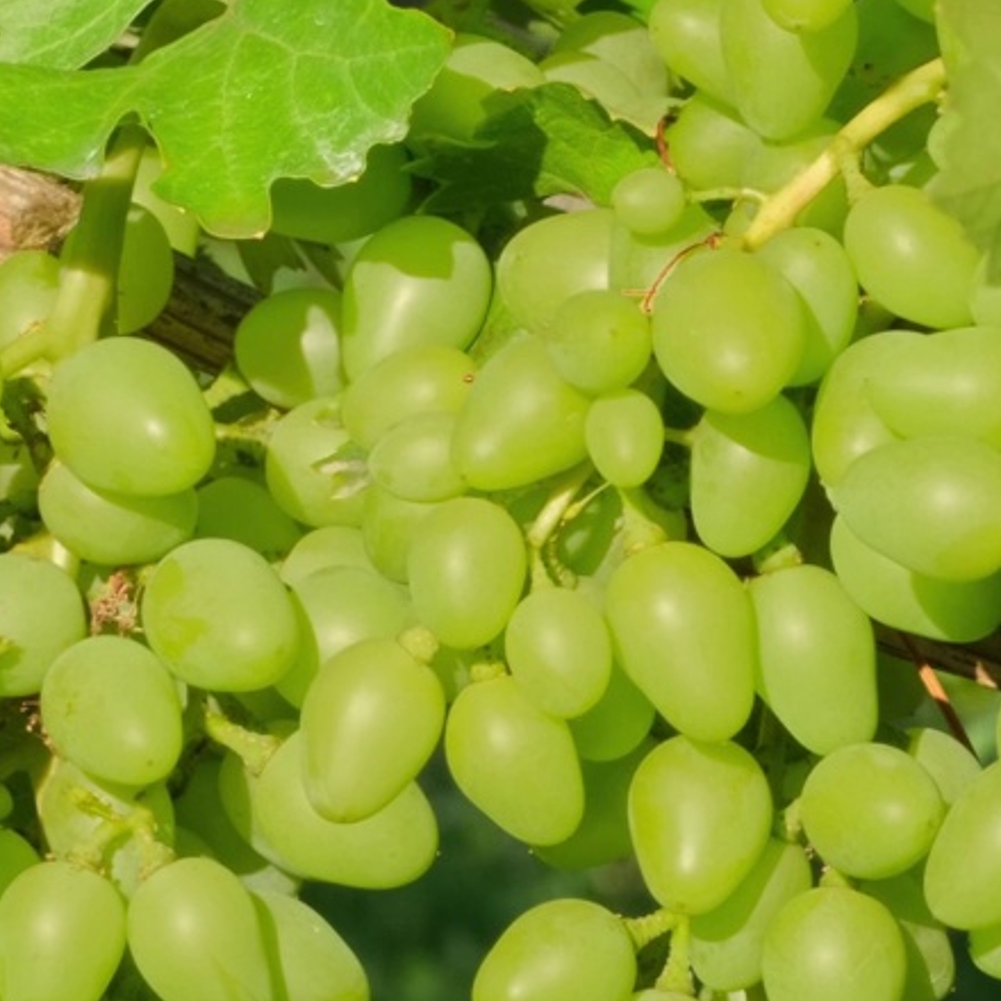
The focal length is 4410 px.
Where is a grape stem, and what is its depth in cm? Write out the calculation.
Location: (842, 151)
Edge pixels: (742, 244), (942, 62)
Size in pixels = √((942 - 742)² + (244 - 62)²) = 270 px
Physical size ≈ 3.7 cm
Depth = focal length · physical size / size in pixels = 4410 · 3.7 / 270 = 60.4 cm
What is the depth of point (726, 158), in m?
0.621
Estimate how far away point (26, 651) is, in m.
0.632
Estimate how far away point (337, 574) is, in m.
0.641
